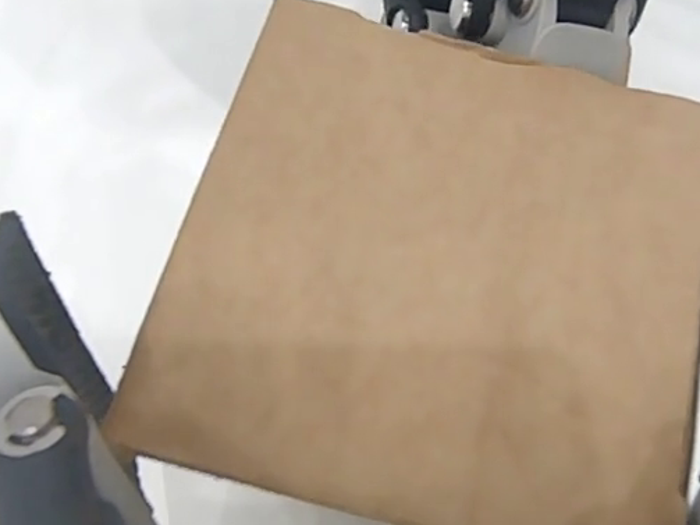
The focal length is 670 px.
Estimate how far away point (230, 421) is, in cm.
9.0
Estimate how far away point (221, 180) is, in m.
0.105
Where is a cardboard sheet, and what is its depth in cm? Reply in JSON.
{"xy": [430, 305], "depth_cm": 9.7}
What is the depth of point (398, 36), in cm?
11.9
